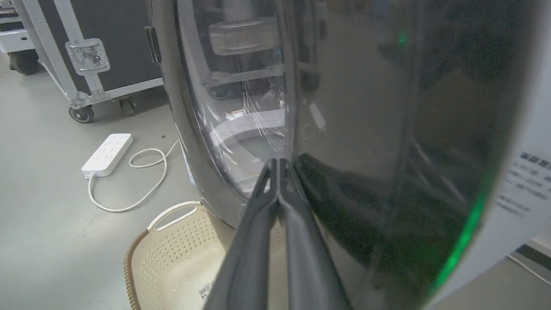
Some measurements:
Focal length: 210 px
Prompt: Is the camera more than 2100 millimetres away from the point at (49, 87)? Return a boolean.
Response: false

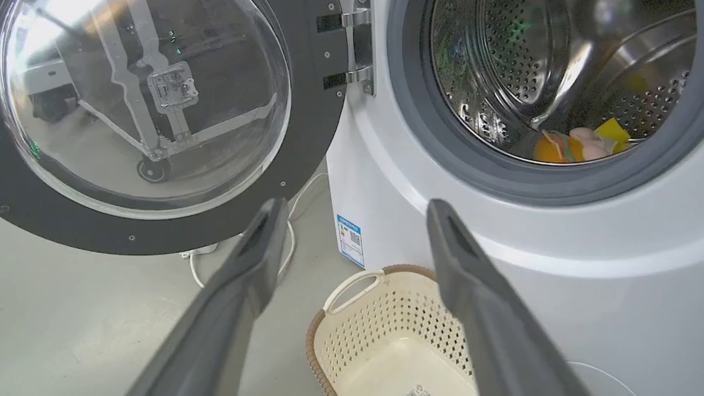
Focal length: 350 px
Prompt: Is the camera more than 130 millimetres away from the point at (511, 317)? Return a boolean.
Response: false

